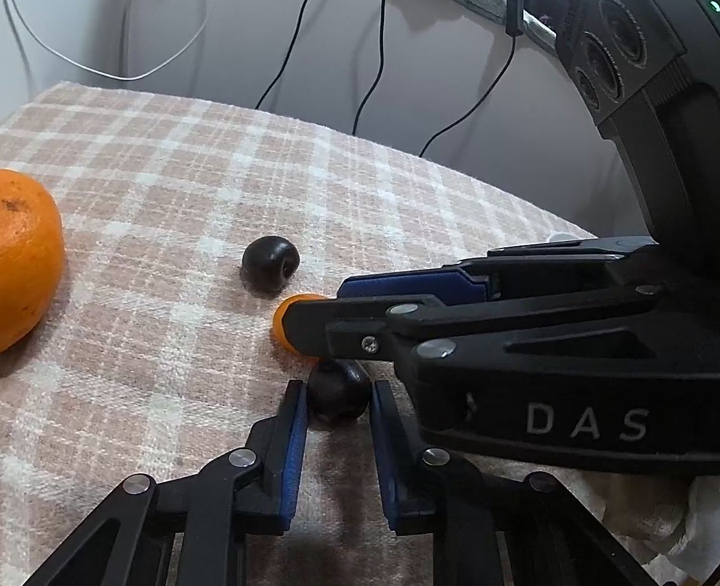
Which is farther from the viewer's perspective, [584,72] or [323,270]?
[323,270]

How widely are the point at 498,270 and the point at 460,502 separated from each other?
84mm

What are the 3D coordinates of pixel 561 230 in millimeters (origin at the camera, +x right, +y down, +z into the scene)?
(219, -68, 332)

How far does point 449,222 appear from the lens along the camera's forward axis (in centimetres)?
23.8

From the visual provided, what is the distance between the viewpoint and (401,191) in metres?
0.238

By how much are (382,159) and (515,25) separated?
272 millimetres

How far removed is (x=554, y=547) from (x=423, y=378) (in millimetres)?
46

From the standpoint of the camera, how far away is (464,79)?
389 millimetres

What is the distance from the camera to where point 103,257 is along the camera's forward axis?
121 millimetres

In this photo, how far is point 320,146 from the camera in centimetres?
23.4

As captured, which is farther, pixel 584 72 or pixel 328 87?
pixel 328 87

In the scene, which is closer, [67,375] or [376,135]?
[67,375]

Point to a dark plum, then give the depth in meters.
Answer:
[339,391], 0.113 meters

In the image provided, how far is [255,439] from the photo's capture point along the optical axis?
0.281 ft

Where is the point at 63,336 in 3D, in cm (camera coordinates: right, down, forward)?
(-10.9, 1.6, 9.5)

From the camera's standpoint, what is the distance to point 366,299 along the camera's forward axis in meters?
0.100

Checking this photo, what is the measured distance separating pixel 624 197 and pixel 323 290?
703 mm

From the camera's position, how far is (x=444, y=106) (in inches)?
16.57
